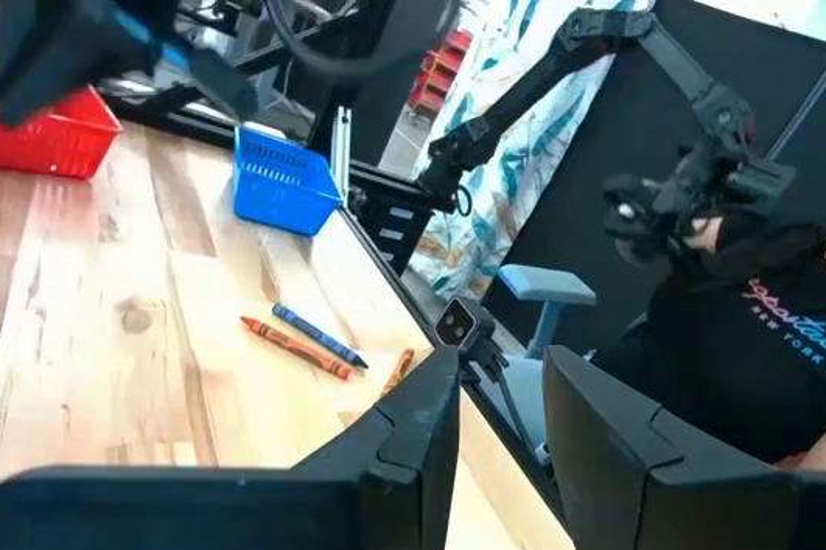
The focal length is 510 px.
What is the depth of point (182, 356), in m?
0.329
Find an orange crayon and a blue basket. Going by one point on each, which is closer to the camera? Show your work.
Orange crayon: at (290, 344), depth ≈ 38.7 cm
Blue basket: at (287, 196), depth ≈ 53.1 cm
Compare the depths: 38.7 < 53.1
Closer: orange crayon
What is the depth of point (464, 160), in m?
0.883
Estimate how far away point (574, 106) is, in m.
2.197
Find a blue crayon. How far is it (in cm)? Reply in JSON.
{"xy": [282, 311], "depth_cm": 41.8}
